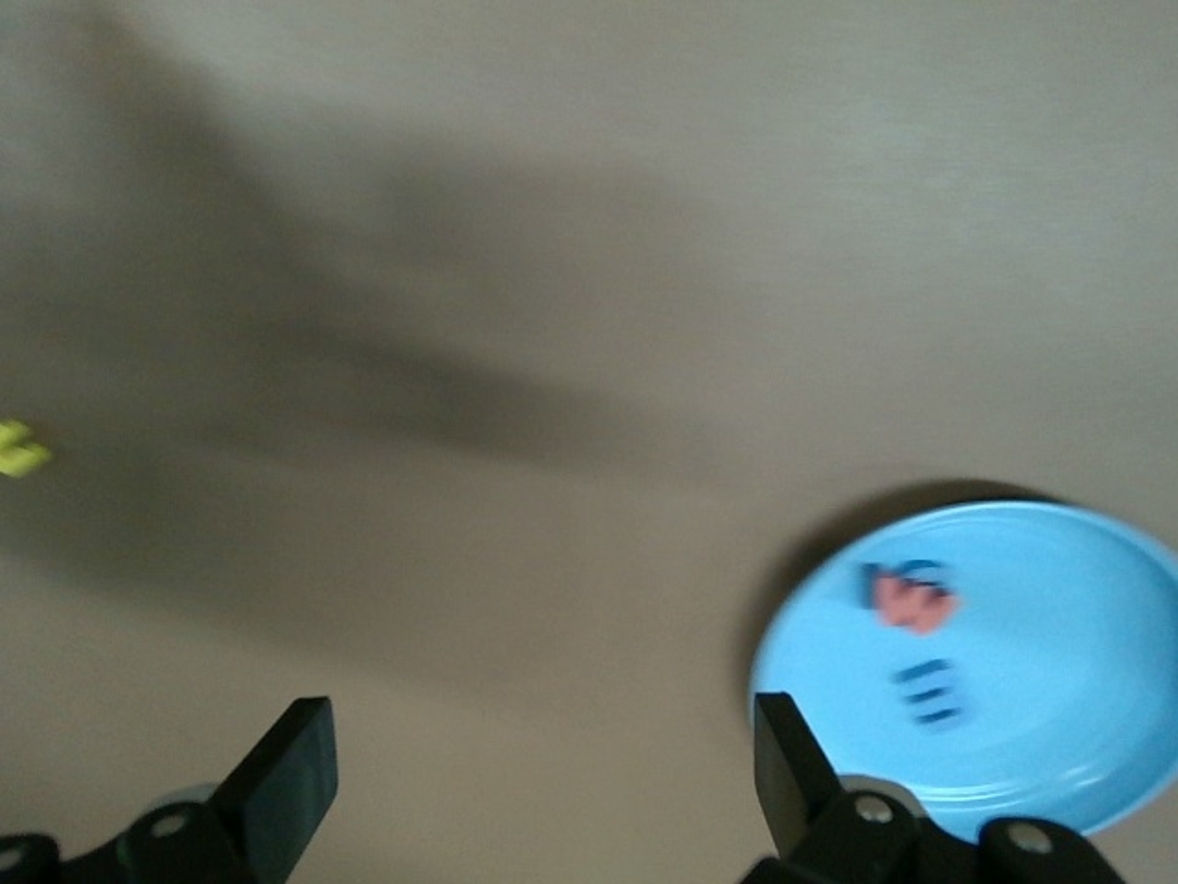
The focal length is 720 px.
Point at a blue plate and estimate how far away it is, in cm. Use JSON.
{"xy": [1050, 748], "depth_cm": 34.5}
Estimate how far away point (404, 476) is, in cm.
34.2
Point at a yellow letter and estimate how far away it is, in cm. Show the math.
Position in the image: (17, 448)
Endpoints: (25, 424), (25, 474)
Span in pixels = 474 - 424 = 50 px
Actual span ~ 2.6 cm
Depth = focal length * actual span / span in pixels = 720 * 2.6 / 50 = 37.4 cm
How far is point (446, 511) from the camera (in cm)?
34.6
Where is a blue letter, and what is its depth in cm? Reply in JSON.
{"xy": [932, 693], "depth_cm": 33.9}
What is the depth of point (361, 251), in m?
0.306
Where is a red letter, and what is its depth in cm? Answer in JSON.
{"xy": [912, 597], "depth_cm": 31.2}
